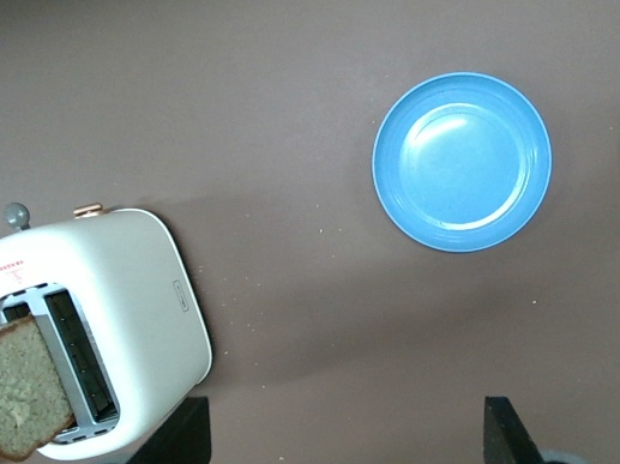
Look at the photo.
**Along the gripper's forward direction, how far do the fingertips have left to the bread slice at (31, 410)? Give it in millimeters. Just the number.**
222

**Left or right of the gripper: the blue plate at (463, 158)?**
right

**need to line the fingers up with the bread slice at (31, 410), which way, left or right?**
left

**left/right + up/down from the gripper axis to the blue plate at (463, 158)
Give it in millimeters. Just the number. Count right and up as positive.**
(108, 112)

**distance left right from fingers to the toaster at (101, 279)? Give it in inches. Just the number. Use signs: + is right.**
-9.5

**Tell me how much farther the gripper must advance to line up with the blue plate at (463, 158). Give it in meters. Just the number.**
0.381

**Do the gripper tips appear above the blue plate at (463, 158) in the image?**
no

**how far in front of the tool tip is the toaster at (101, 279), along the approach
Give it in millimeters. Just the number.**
255

